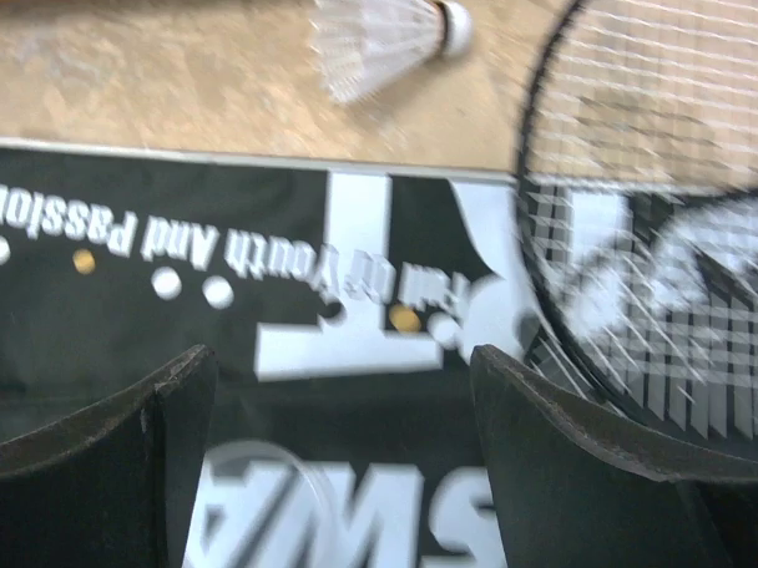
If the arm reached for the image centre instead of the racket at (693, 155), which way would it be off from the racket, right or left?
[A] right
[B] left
B
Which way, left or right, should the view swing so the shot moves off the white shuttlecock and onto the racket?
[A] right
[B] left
A
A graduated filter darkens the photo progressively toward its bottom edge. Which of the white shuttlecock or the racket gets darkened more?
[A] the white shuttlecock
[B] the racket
B
